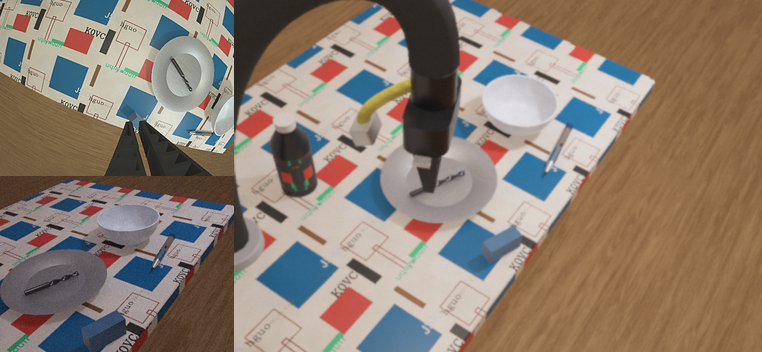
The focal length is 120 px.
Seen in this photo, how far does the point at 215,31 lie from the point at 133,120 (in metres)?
0.34

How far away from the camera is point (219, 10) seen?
0.22 m

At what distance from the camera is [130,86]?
283mm

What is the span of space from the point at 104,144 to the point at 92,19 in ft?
3.62

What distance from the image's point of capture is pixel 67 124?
1.03 m

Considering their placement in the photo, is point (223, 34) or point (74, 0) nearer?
point (74, 0)

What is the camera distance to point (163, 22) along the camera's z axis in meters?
0.24

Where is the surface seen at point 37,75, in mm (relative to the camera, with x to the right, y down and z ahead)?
(-204, -31, 269)

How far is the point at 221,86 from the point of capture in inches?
11.43

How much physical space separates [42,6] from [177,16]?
331mm

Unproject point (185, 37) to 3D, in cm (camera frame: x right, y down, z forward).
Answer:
(16.1, -11.5, 23.8)

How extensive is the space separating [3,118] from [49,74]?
1485 mm

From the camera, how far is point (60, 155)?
1148mm

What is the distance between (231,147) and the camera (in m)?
1.29

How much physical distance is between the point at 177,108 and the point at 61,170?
1652 millimetres

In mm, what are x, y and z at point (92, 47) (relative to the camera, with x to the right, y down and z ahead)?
(-54, -90, 255)

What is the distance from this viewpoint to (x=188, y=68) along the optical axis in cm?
26.9

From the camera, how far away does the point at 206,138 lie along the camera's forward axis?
0.35 m

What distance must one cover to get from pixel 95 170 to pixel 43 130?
2.502 feet
